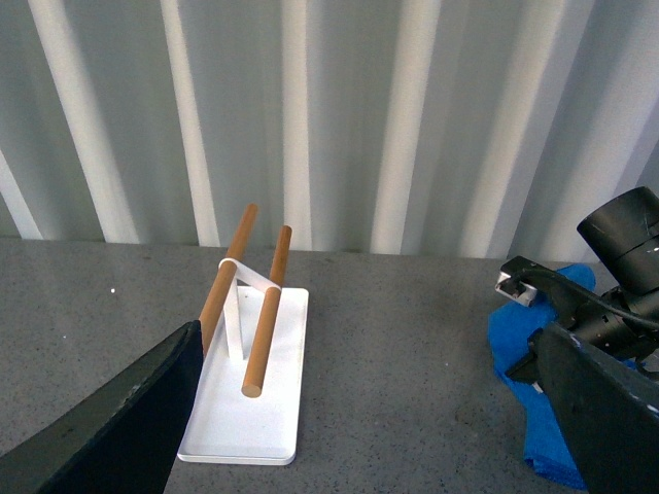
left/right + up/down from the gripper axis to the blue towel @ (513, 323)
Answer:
18.3 cm to the right, 20.7 cm down
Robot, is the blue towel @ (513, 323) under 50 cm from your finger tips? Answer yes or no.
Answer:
yes
